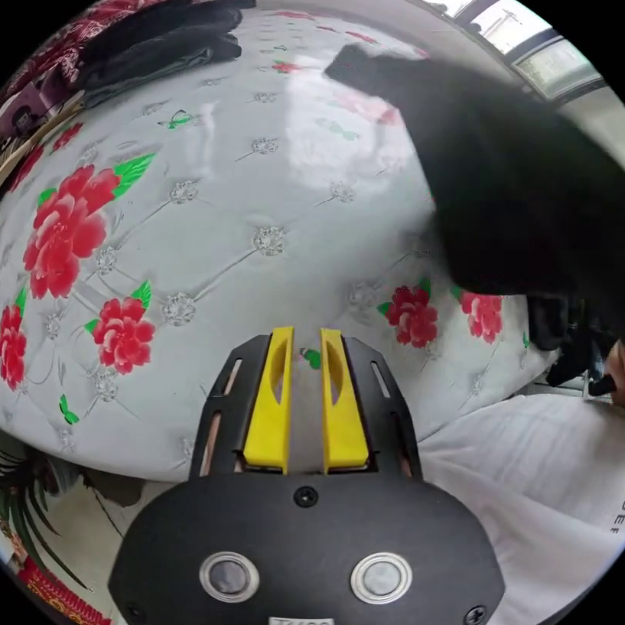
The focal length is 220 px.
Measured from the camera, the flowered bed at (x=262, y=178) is eight inches away.
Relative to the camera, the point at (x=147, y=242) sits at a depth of seven inches.
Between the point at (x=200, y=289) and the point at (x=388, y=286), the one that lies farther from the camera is the point at (x=388, y=286).
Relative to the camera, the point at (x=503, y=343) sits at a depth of eleven inches.
